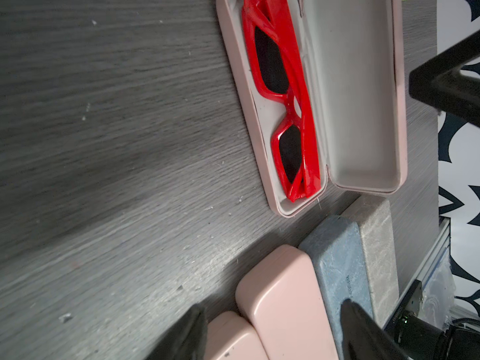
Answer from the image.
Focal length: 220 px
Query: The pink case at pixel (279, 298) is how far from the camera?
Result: about 171 mm
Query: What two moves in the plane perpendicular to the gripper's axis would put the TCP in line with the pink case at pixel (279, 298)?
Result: right: 7 mm / down: 58 mm
